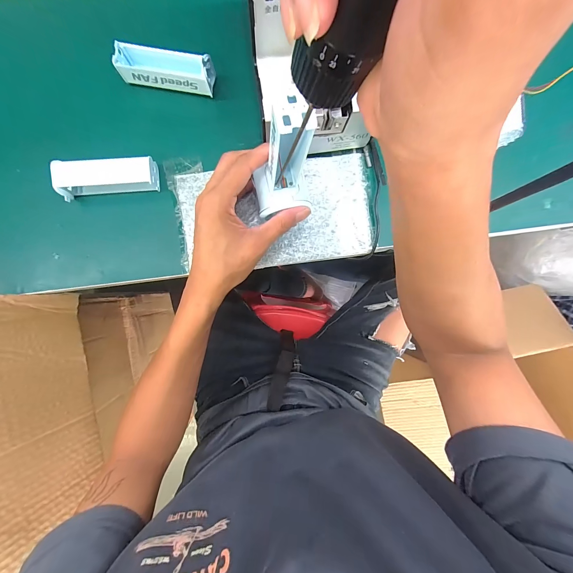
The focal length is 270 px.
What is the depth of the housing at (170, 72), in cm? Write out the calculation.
Edge pixels: (111, 60), (216, 77)
Actual span ≈ 11.6 cm
Span in pixels = √((216 − 111)² + (77 − 60)²) = 106 px
Distance = focal length × actual span ÷ span in pixels = 270 × 11.6 ÷ 106 = 29.5 cm
